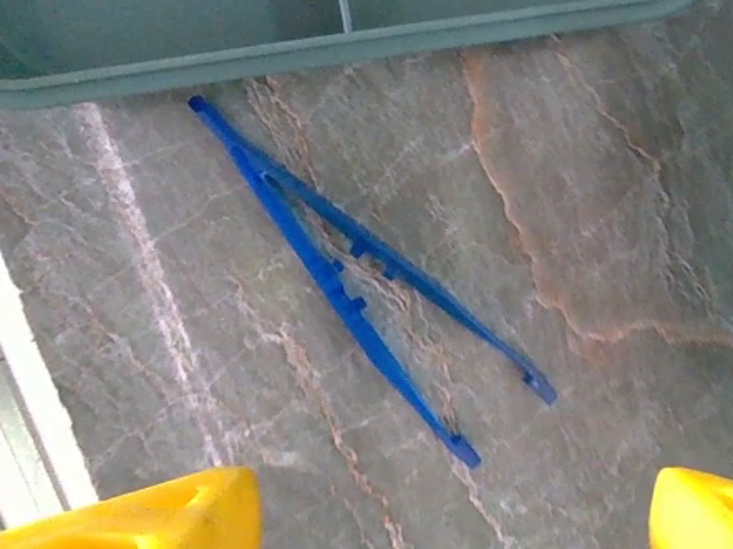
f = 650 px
Q: how far are the fingertips from the teal divided tray at [418, 29]? Report lengths in centimeters. Reply in plain English.
=> roughly 7.9 cm
